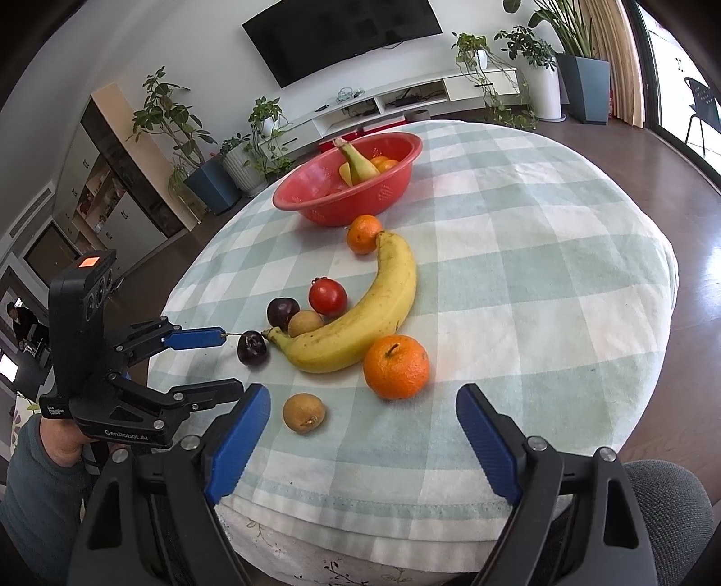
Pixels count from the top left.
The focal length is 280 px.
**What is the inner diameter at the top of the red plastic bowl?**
181 mm

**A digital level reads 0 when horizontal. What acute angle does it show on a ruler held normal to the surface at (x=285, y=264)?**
90 deg

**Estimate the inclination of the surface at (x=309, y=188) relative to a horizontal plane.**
64 deg

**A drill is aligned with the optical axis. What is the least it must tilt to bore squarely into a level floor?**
48 deg

